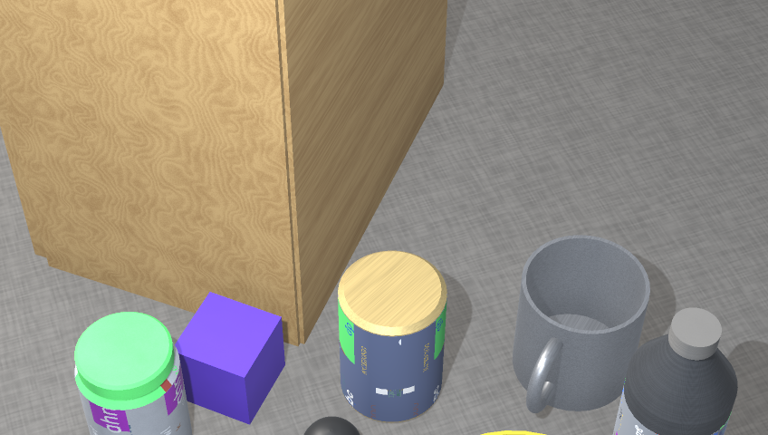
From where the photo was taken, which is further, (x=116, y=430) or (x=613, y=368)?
(x=613, y=368)

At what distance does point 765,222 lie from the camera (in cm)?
114.4

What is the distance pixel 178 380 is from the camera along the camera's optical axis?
93.3cm

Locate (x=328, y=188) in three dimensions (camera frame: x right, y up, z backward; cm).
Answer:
(-4.0, 2.0, -100.6)

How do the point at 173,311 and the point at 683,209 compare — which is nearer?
the point at 173,311

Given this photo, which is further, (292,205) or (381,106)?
(381,106)

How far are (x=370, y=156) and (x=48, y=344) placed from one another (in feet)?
0.923

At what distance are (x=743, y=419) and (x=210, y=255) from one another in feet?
1.313

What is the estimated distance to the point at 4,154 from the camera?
1.192m

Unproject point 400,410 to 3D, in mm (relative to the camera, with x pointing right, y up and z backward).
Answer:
(12, -136, -998)

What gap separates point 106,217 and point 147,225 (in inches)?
1.37

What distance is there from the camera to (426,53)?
1.162 m

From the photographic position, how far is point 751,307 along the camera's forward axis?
108.6cm

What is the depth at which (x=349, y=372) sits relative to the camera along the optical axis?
0.989 metres

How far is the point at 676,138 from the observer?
1.209m

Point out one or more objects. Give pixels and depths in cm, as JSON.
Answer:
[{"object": "bottle", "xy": [679, 381], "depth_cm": 86.2}, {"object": "can", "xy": [391, 335], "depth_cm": 93.3}]

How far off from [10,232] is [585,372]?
0.473m

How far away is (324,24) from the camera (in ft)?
2.947
